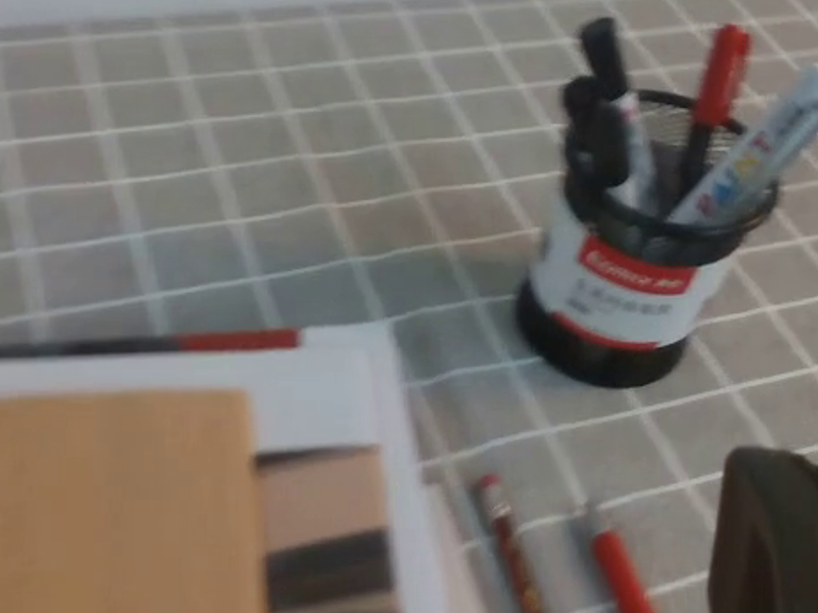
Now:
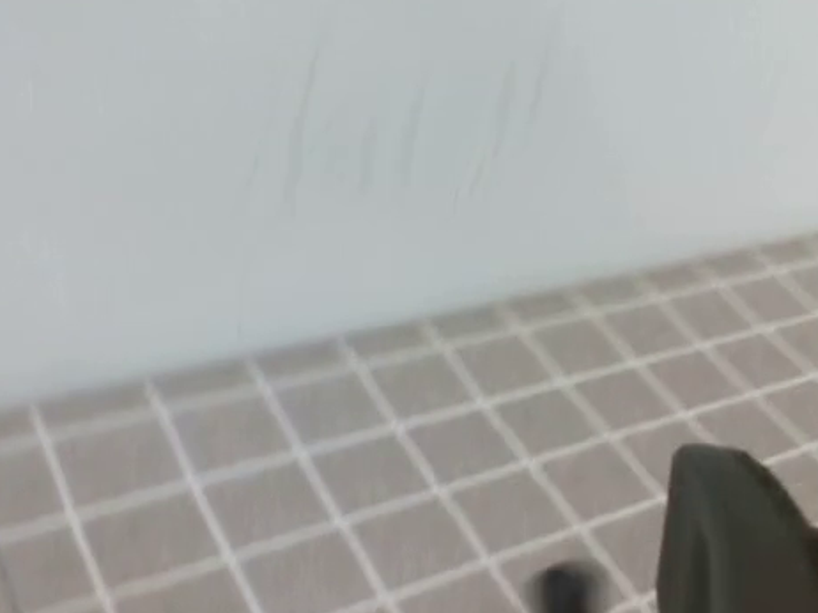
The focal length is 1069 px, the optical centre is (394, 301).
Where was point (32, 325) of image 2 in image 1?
out of view
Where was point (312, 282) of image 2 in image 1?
out of view
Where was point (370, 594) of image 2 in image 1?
[532, 125]
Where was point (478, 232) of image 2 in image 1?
out of view
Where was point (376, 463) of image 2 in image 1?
[541, 56]
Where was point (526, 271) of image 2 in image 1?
out of view
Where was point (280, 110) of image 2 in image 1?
out of view
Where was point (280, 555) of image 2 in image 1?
[472, 99]
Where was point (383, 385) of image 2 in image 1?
[549, 11]
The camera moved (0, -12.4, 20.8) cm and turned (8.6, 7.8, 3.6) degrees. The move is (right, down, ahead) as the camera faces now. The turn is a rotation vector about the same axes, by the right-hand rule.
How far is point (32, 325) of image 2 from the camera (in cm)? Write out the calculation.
Same point in image 1: out of view, so can't triangulate
Estimated depth ≈ 44.5 cm
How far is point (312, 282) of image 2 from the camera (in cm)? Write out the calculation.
Same point in image 1: out of view, so can't triangulate
Estimated depth ≈ 51.3 cm
